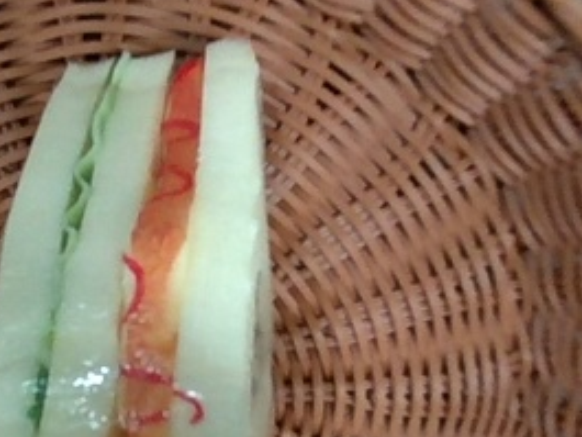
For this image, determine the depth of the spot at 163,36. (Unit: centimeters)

20.9cm.

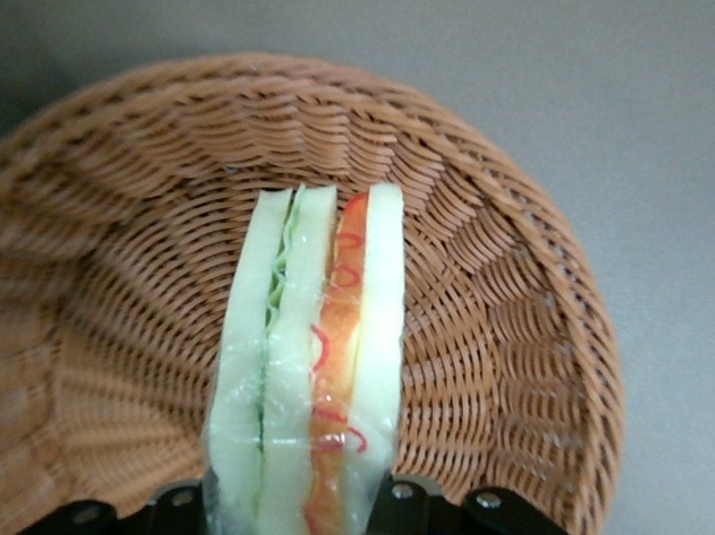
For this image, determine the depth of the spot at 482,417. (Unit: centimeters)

24.2cm.

